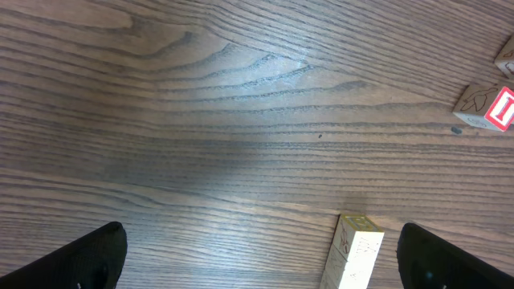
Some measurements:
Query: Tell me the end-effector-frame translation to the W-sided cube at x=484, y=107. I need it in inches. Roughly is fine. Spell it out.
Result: Right eight inches, then up zero inches, then forward six inches
